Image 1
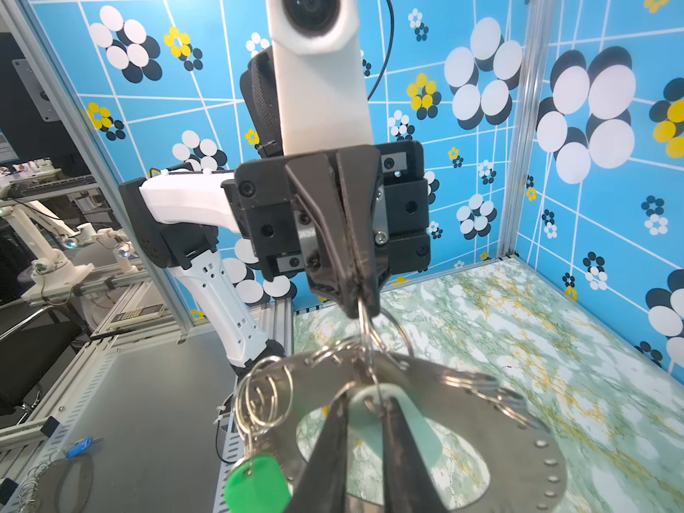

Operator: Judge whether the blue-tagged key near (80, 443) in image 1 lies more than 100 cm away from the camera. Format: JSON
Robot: {"answer": false}
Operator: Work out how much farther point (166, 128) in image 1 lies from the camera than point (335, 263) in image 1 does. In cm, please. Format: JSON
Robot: {"answer_cm": 49.7}
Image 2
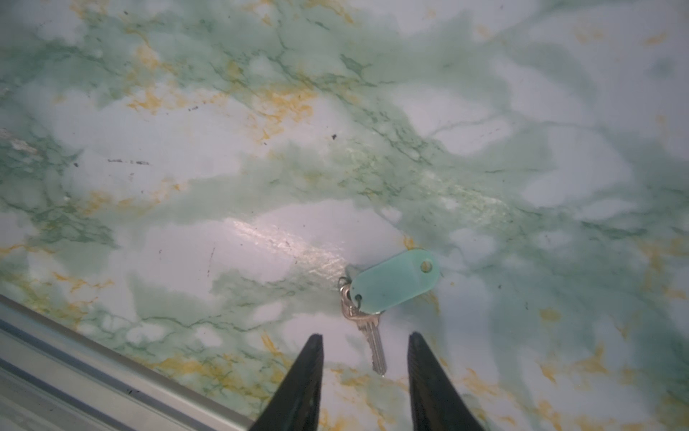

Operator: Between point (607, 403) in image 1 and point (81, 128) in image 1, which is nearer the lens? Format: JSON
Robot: {"answer": "point (607, 403) in image 1"}
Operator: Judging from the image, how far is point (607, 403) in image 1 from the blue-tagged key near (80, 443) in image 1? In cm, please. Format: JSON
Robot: {"answer_cm": 91.1}
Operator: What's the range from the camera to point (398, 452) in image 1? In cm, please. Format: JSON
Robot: {"answer_cm": 6.8}
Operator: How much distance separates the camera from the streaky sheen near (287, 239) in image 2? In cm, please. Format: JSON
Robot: {"answer_cm": 13.5}
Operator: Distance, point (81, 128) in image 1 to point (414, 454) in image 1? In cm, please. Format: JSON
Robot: {"answer_cm": 78.1}
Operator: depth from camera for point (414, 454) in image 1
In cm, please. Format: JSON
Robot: {"answer_cm": 6.8}
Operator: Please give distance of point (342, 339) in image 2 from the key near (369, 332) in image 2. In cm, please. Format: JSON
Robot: {"answer_cm": 1.6}
